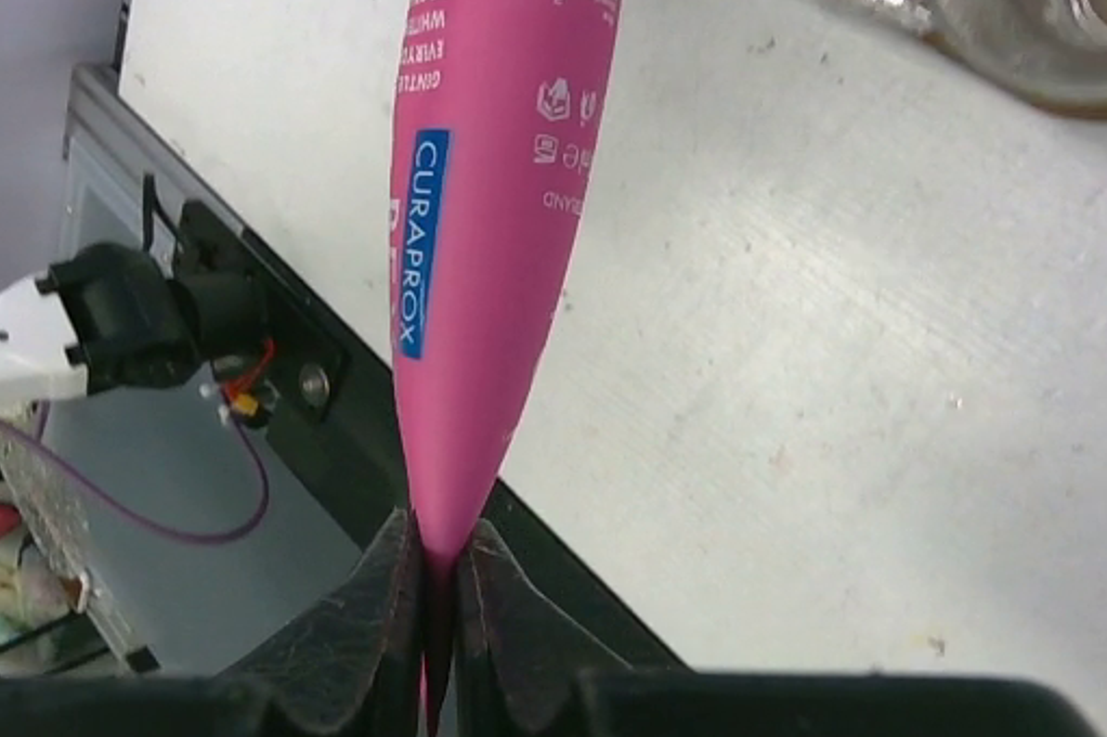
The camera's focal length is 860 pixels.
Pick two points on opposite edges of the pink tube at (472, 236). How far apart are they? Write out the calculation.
Physical size ≈ 2.6 cm
Opposite edges: (391, 224), (571, 251)
Apparent size = sqrt((571 - 391)^2 + (251 - 224)^2) = 182 px
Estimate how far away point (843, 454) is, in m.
0.37
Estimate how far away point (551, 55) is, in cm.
11.3
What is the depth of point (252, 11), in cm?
55.9
